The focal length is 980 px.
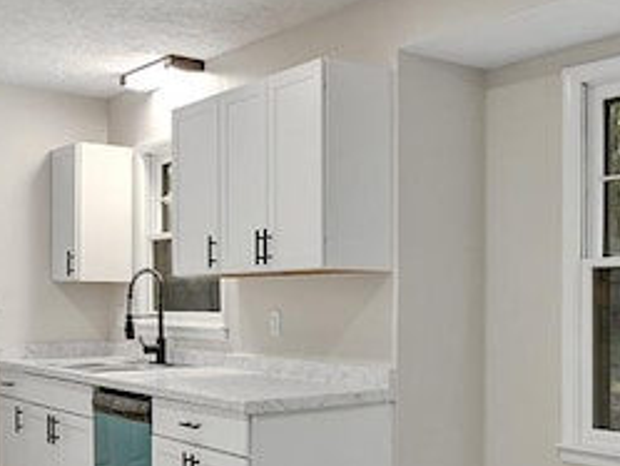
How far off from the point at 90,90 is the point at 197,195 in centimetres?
173

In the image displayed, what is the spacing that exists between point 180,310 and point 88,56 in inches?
54.2

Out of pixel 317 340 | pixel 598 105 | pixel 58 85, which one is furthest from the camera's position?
pixel 58 85

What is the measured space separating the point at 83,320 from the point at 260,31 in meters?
2.32

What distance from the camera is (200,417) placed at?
3.63 metres

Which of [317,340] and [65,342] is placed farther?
[65,342]

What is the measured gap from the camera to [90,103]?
20.1ft

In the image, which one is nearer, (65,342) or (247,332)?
(247,332)

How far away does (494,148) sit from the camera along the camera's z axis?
3943 mm

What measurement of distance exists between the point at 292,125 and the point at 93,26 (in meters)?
1.21

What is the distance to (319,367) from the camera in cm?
412

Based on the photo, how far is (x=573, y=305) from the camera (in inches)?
139

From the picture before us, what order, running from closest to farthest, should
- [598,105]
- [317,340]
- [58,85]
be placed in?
1. [598,105]
2. [317,340]
3. [58,85]

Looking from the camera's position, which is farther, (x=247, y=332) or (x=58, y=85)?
(x=58, y=85)

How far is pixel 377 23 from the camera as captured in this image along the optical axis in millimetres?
3921

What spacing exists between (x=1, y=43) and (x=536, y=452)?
313 centimetres

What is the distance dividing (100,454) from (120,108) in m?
2.33

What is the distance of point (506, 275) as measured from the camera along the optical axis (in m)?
3.85

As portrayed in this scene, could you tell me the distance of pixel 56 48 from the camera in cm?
496

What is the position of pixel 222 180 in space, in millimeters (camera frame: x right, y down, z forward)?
(-356, -214, 4296)

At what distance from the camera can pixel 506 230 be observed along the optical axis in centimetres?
386

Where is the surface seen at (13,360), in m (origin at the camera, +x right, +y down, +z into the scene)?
(-1.58, 0.70, 5.55)

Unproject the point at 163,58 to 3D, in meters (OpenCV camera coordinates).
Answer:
(-0.69, -0.83, 4.98)
